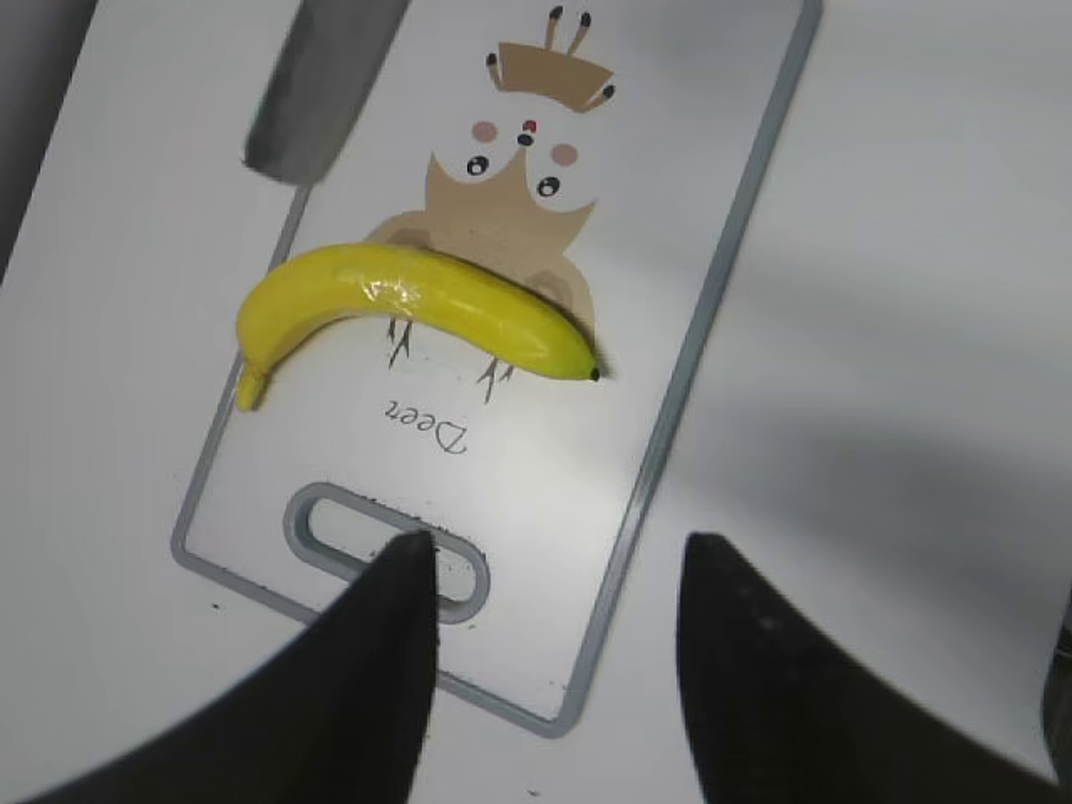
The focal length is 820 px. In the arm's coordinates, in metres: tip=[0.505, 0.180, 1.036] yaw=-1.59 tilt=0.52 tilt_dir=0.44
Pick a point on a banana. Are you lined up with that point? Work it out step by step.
Banana: pixel (332, 283)
Where the gripper would land: (687, 510)
Offset right in the picture ~ -0.158 m
Offset up in the picture ~ 0.101 m
Picture right, in the arm's axes = (cos(yaw), sin(yaw)) = (cos(-1.59), sin(-1.59)) = (-0.019, -1.000)
Picture up, in the arm's axes = (-sin(yaw), cos(yaw)) = (1.000, -0.019)
Move = offset right * picture right + offset up * picture up = -0.158 * (-0.019, -1.000) + 0.101 * (1.000, -0.019) = (0.104, 0.156) m
New position = tip + move = (0.505, 0.180) + (0.104, 0.156) = (0.609, 0.336) m
Distance to move = sqrt(0.104**2 + 0.156**2) = 0.187 m
Lined up (within 0.02 m)? 0.187 >= 0.02, so no
